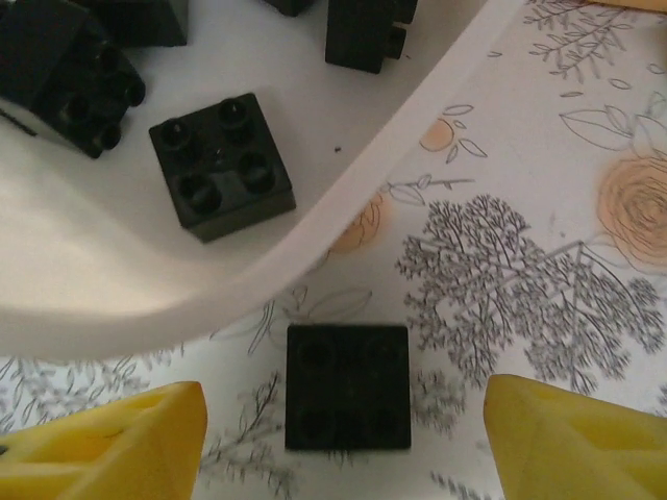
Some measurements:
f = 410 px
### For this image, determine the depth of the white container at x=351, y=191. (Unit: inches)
The depth is 2.5 inches.

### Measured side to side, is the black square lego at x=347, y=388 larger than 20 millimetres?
yes

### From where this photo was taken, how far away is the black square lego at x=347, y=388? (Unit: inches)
Around 4.0 inches.

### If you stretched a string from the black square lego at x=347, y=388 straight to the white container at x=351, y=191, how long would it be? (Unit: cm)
~5.8 centimetres

